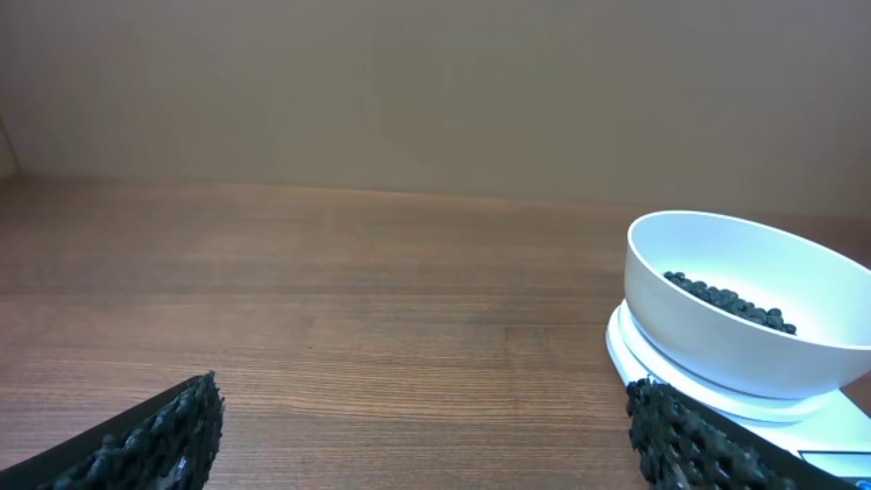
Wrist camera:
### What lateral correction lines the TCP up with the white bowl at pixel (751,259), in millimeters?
263 mm to the right

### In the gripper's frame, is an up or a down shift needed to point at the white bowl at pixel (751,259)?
Down

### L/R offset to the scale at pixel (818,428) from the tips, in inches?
9.7 in to the right

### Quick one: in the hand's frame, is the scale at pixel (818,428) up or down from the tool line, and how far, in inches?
6.2 in down

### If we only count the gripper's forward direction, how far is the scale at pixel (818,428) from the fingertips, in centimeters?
Roughly 13.2 cm

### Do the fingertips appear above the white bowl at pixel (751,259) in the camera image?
No

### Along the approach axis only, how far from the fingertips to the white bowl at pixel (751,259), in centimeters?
Roughly 25.3 cm

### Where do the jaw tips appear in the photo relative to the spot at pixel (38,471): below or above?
Above

